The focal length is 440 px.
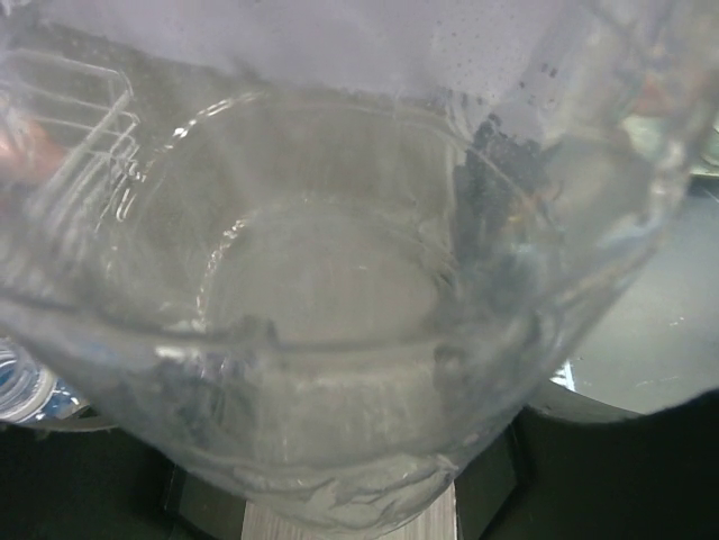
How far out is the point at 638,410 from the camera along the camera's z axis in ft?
1.45

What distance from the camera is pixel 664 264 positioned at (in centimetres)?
57.7

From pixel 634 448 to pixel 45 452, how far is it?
4.4 cm

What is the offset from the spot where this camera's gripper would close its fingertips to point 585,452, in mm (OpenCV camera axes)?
(21, -4, -116)

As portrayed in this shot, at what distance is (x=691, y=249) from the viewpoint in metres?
0.61

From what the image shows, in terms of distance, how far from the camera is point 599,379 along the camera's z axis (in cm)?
45.4

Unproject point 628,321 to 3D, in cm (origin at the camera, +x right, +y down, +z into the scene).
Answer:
(31.2, 5.6, 50.8)

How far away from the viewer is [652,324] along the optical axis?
1.675 ft

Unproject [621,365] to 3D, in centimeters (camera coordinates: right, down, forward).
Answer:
(28.1, 9.9, 47.0)

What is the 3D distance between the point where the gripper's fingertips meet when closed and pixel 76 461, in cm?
11.9

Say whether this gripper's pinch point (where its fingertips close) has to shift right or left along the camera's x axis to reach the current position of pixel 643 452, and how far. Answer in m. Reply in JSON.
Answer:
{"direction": "right", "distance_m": 0.025}

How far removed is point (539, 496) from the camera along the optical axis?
30 millimetres

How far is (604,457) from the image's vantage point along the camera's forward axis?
0.03 m

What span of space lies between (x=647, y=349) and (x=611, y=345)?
4.4 cm

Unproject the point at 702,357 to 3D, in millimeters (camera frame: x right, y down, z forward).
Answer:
(387, 96, 493)

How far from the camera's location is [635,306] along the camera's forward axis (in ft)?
1.72

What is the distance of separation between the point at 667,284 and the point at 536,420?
2.118 feet

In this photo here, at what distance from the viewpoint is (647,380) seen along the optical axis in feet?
1.52
